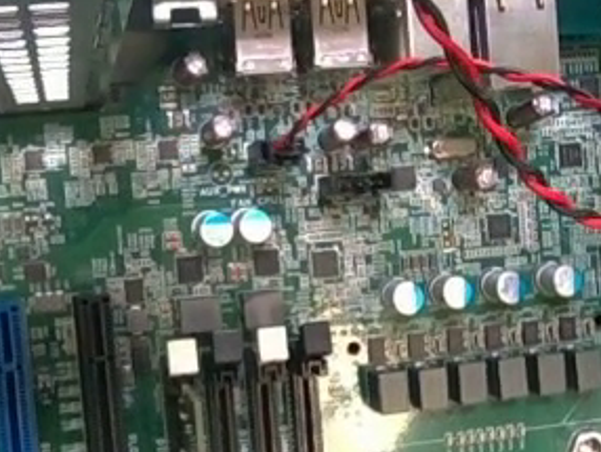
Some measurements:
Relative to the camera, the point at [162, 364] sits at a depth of 19.6 cm.
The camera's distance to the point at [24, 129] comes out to 18.8 cm.
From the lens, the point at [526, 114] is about 21.3 cm away.
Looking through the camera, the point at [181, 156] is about 19.8 cm away.
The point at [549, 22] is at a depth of 18.9 cm.
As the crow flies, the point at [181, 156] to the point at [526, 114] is 8.5 cm.
